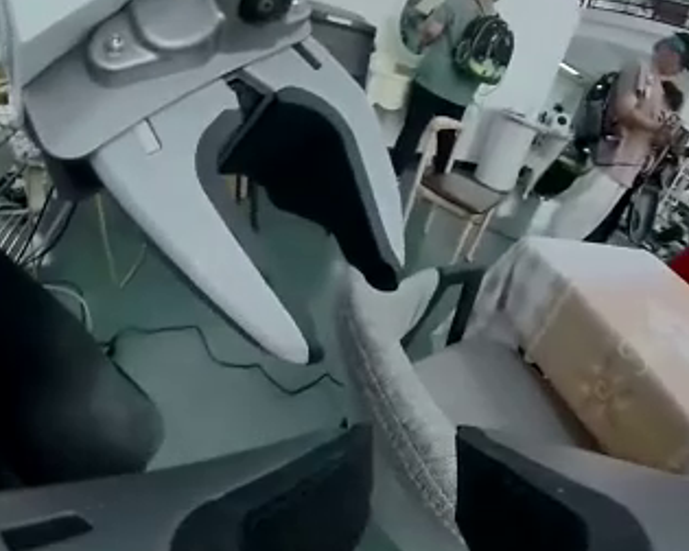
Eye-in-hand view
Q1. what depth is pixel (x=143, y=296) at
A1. around 1167 mm

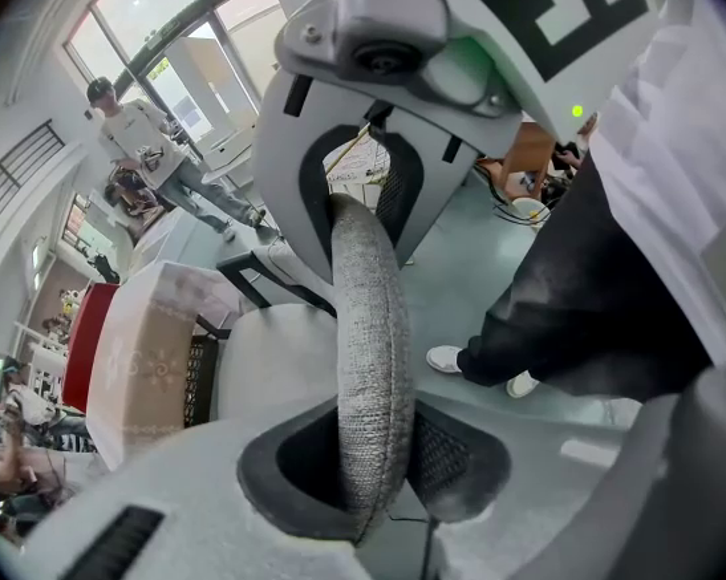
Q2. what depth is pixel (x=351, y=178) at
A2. around 664 mm

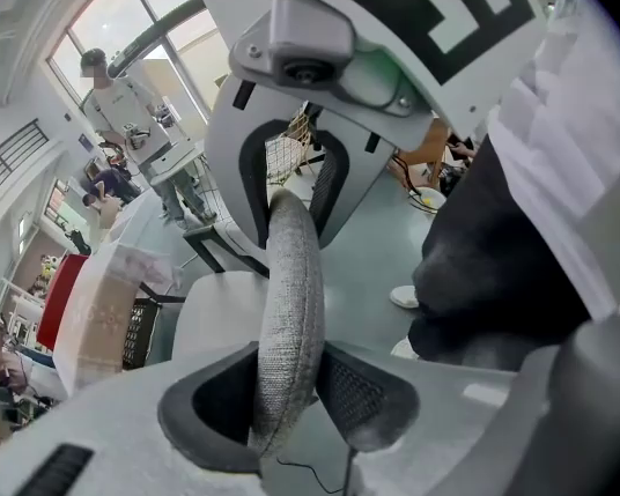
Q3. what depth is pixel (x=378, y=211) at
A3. around 1176 mm

